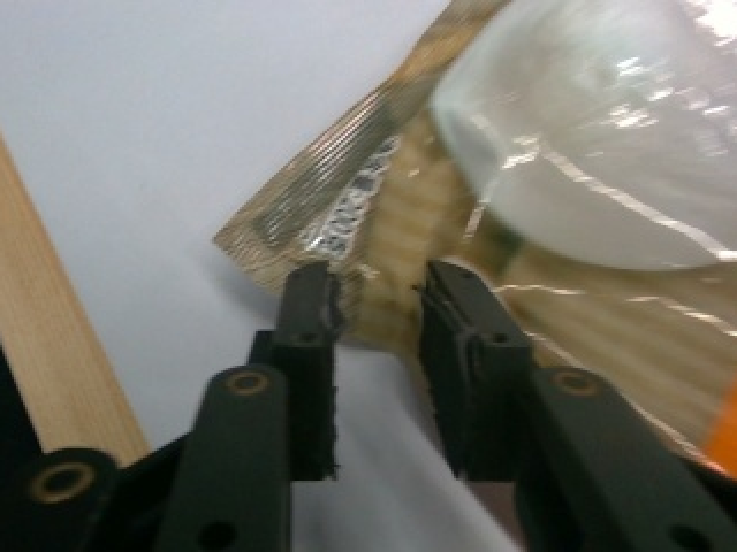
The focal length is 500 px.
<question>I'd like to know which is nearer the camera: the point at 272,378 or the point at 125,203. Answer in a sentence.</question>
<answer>The point at 272,378 is closer.</answer>
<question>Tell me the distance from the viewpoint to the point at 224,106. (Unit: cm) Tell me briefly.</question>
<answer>Close to 15.5 centimetres.</answer>
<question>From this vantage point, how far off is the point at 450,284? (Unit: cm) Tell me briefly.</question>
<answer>About 9.2 centimetres from the camera.</answer>
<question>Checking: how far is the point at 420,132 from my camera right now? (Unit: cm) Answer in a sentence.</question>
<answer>That's 12.3 centimetres.</answer>
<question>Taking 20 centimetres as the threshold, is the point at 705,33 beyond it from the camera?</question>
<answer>no</answer>
